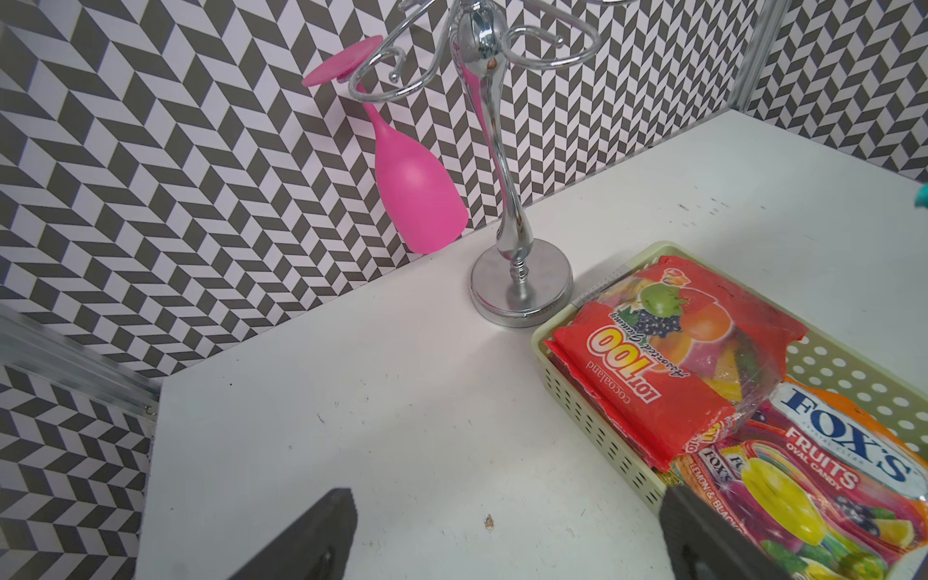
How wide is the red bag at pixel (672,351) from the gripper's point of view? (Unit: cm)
It measures about 16.6 cm.
